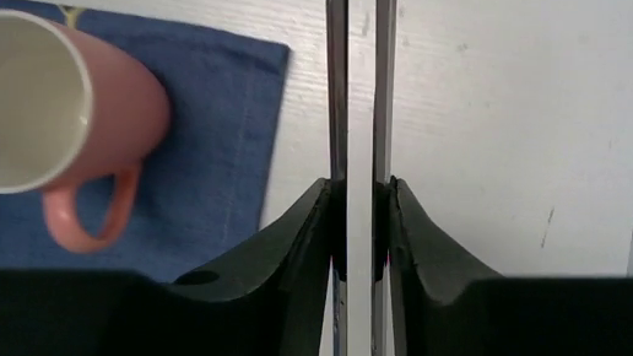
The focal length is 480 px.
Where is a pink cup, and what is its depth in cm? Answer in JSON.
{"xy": [42, 138], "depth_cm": 26.0}
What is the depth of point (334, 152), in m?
0.308
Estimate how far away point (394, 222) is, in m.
0.117
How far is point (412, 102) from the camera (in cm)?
31.0
